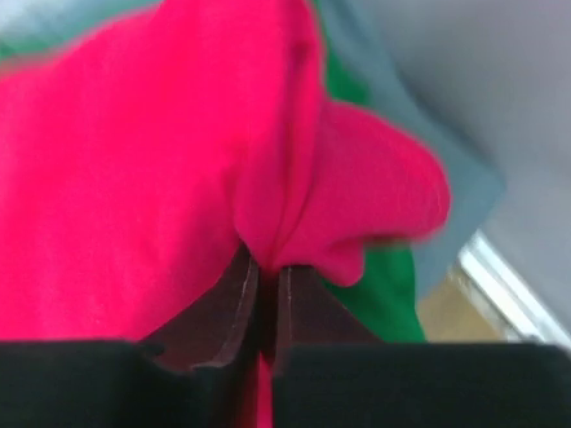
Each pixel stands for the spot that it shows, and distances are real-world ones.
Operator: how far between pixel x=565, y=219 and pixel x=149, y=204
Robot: roughly 19.8 centimeters
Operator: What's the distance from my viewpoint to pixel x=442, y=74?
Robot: roughly 23.5 centimeters
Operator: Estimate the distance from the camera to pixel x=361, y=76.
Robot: roughly 25.2 centimeters
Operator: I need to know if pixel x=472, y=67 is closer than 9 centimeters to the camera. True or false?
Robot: false
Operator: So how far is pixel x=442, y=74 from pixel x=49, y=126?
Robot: roughly 17.1 centimeters
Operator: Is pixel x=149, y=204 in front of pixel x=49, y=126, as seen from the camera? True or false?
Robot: true
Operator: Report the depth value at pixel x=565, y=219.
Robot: roughly 24.2 centimeters
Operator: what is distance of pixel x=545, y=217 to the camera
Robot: roughly 25.5 centimeters
